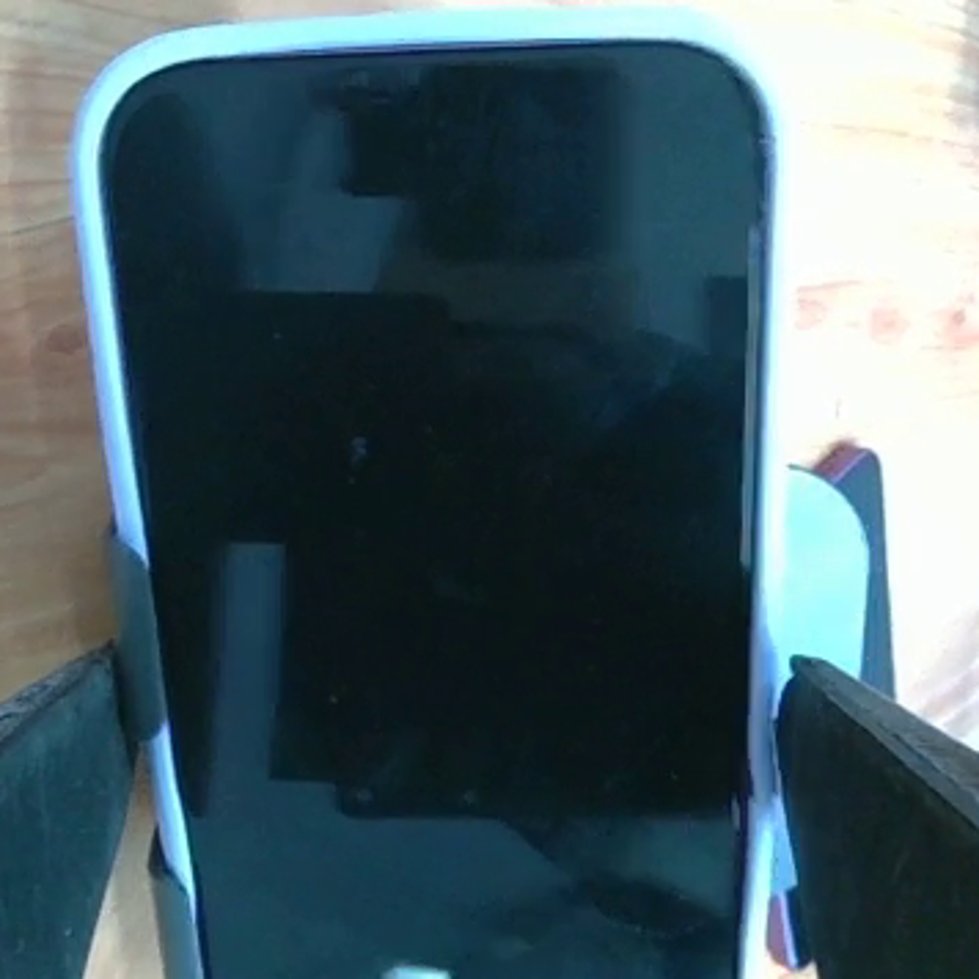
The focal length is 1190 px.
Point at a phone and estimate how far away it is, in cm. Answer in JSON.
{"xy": [427, 210], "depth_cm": 12.3}
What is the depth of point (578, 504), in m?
0.132
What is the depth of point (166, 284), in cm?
12.4
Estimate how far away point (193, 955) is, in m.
0.147
